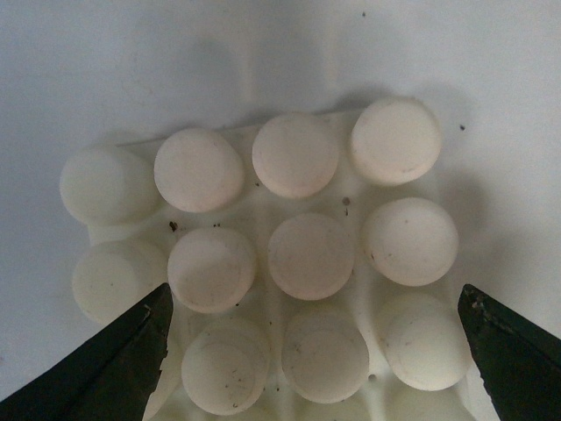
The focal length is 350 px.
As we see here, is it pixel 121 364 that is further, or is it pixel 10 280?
pixel 10 280

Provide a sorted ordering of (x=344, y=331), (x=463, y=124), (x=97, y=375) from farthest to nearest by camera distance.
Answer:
(x=463, y=124) → (x=344, y=331) → (x=97, y=375)

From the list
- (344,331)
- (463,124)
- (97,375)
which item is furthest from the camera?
(463,124)

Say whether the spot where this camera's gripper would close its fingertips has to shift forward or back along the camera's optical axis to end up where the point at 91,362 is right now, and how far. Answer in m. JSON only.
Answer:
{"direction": "back", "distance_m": 0.032}

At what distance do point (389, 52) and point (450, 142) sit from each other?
0.040 m

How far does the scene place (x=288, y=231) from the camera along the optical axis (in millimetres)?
109

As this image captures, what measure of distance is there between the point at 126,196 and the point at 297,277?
6.3cm

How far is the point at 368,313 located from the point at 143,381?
2.84 inches

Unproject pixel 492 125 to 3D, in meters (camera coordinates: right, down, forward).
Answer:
(0.076, -0.032, 0.124)

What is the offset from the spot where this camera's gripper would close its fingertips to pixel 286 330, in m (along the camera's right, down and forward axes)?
(-0.006, 0.014, 0.011)

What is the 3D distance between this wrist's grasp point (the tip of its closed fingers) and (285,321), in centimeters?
2.5

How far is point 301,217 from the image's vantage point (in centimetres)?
11.0

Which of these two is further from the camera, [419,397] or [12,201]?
[12,201]

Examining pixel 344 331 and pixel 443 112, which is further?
pixel 443 112

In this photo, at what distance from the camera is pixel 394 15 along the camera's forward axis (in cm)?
12.8

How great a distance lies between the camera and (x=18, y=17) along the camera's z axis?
0.141 metres

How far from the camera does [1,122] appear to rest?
0.460ft

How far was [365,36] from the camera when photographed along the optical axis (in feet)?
0.423

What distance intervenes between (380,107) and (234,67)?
2.40 inches

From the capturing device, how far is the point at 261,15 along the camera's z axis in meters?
0.133

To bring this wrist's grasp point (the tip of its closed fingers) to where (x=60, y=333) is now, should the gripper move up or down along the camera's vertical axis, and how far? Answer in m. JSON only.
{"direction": "down", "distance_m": 0.024}

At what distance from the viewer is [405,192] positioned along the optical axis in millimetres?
121

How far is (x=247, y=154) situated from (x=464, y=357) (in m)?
0.093

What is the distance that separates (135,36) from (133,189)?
2.59 inches

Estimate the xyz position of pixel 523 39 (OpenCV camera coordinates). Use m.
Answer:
(0.087, -0.063, 0.124)

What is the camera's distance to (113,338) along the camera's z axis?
2.97 inches

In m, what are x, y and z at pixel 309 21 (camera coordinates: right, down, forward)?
(0.011, -0.073, 0.131)
